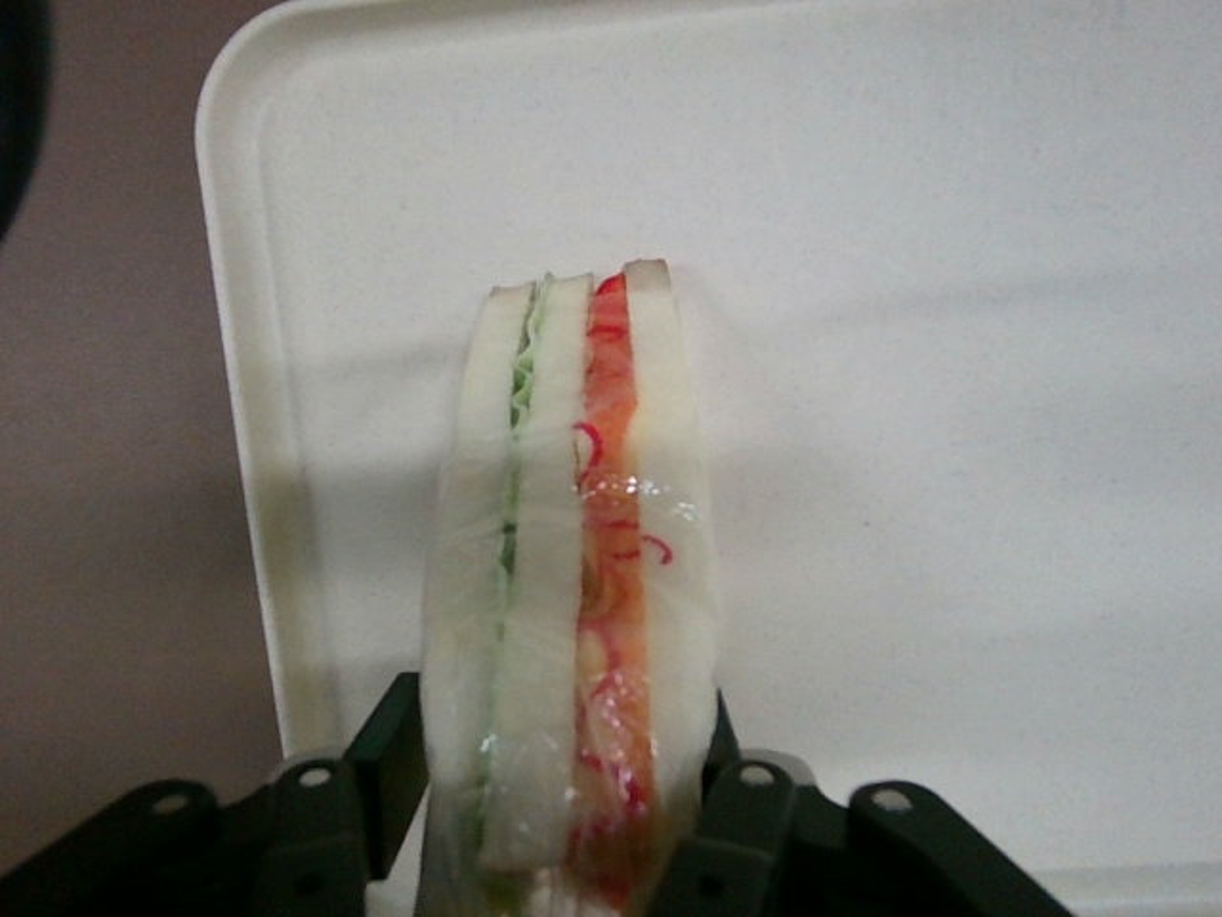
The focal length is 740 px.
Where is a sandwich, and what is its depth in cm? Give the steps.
Location: (571, 591)
Edge pixels: (426, 588), (715, 588)
Size in the image = 715 - 426 = 289 px
Physical size ≈ 5.1 cm
Depth = focal length × physical size / size in the image = 740 × 5.1 / 289 = 13.1 cm
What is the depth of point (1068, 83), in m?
0.186
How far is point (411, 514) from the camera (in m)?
0.204
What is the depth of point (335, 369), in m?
0.201
